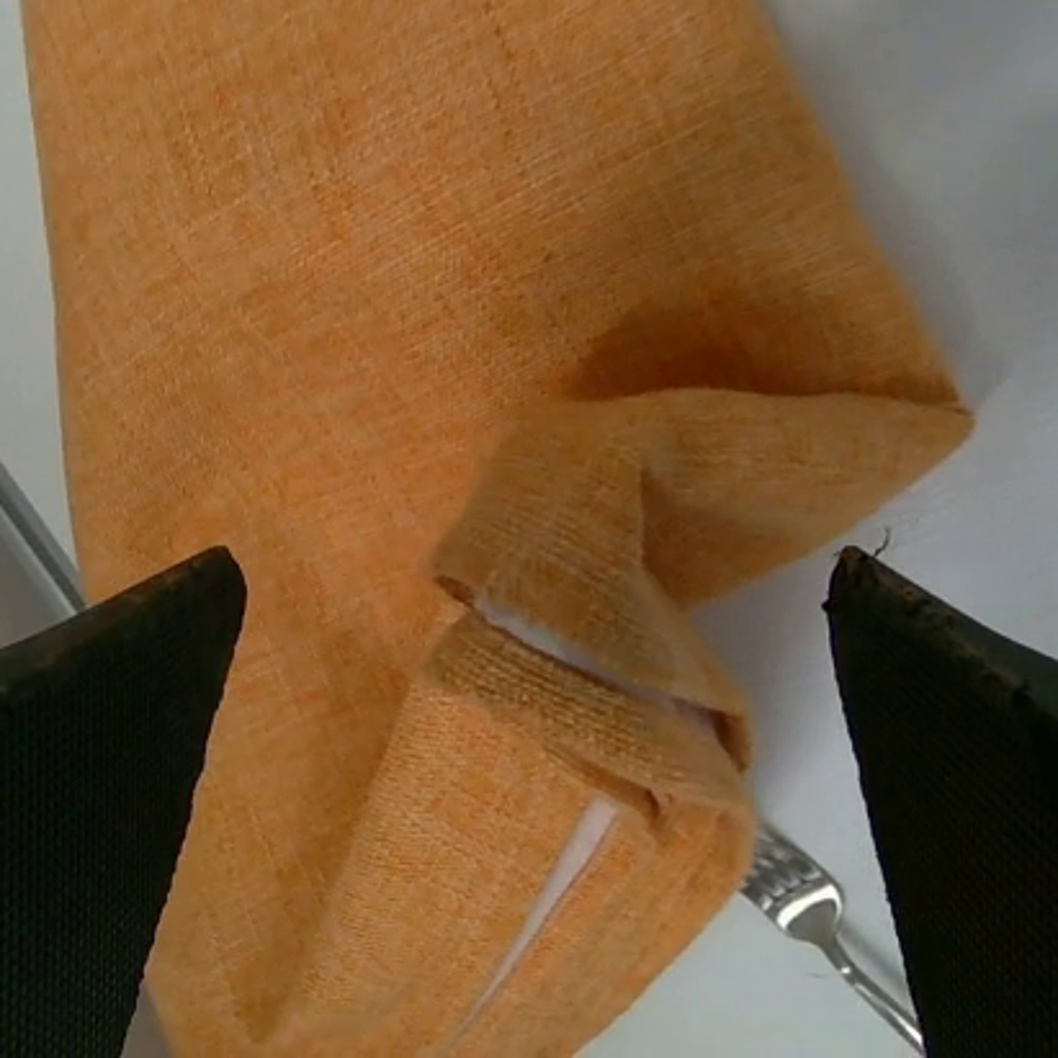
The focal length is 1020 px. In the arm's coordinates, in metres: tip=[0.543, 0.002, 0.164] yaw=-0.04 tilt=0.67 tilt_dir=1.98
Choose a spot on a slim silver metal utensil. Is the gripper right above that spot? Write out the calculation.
Slim silver metal utensil: pixel (794, 891)
Going straight down, the gripper lands at: (578, 512)
Error right in the picture ≈ 0.031 m
Error up in the picture ≈ -0.170 m
Picture right, in the arm's axes = (cos(yaw), sin(yaw)) = (cos(-0.04), sin(-0.04)) = (0.999, -0.040)
Picture up, in the arm's axes = (-sin(yaw), cos(yaw)) = (0.040, 0.999)
Move = error right · picture right + error up · picture up = 0.031 · (0.999, -0.040) + (-0.170) · (0.040, 0.999) = (0.024, -0.171) m
Target = tip + move = (0.543, 0.002) + (0.024, -0.171) = (0.567, -0.169) m
Length of the move = √(0.024² + (-0.171)²) = 0.173 m
Lined up (within 0.02 m)? 0.173 ≥ 0.02, so no
